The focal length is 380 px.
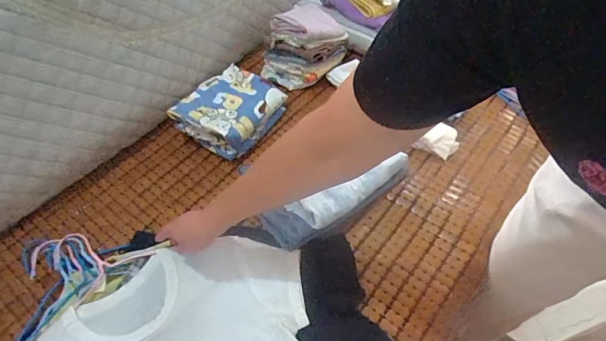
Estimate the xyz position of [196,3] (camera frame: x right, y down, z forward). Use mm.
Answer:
(-226, -353, 811)

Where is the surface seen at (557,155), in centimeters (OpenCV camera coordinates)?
(18.9, -1.1, 28.5)

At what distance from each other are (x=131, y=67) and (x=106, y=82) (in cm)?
5.7

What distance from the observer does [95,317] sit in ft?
1.873

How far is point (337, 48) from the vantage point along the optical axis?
0.920 m

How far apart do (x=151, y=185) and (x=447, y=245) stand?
1.885 ft

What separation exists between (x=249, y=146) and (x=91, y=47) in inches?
13.30

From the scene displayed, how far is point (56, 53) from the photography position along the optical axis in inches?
25.41

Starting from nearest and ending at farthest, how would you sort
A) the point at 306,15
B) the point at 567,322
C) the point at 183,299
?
the point at 183,299 → the point at 306,15 → the point at 567,322

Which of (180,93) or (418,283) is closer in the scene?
(418,283)

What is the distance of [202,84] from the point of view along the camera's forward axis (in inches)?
33.78

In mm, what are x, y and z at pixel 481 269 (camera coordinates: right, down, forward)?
(305, 170, 654)

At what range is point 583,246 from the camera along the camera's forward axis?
544 millimetres

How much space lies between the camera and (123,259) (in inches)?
24.91

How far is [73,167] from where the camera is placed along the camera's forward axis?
0.729m

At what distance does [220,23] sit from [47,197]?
51.1 centimetres

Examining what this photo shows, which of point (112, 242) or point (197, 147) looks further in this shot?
point (197, 147)

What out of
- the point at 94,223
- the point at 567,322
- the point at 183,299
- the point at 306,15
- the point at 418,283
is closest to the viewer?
the point at 183,299

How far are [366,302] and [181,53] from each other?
2.050 ft

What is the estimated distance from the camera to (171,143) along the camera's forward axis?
83.3cm

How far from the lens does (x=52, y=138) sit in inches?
26.83

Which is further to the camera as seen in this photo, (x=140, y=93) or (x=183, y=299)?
(x=140, y=93)

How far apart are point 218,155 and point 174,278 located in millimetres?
284
